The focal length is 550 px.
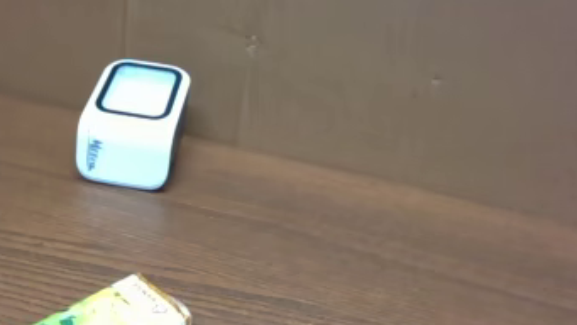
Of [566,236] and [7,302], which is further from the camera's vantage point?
[566,236]

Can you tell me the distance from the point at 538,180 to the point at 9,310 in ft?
1.67

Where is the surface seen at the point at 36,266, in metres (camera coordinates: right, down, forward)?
(-0.183, 0.075, 0.374)

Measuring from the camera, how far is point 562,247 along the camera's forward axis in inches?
21.59

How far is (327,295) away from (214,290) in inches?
3.36

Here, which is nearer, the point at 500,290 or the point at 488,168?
the point at 500,290

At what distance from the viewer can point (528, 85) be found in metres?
0.56

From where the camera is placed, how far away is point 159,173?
49.9cm

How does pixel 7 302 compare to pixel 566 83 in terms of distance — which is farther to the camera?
pixel 566 83

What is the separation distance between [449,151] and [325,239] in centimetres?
19.1

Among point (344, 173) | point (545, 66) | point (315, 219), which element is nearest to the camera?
point (315, 219)

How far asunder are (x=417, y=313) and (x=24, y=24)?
1.805ft

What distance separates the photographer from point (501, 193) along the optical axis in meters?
0.60

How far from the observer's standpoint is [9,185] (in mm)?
472

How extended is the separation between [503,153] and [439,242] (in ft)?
0.45

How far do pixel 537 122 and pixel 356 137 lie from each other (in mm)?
172

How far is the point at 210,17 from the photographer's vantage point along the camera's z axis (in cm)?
59.8

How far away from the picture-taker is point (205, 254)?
1.402 feet

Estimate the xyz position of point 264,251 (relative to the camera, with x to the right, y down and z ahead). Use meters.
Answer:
(-0.020, 0.073, 0.448)

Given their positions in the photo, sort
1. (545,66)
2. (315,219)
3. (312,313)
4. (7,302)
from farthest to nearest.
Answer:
(545,66) > (315,219) > (312,313) > (7,302)

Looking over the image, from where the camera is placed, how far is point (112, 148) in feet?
1.60

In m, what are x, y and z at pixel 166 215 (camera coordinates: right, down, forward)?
(-0.107, 0.047, 0.472)

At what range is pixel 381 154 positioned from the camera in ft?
2.01
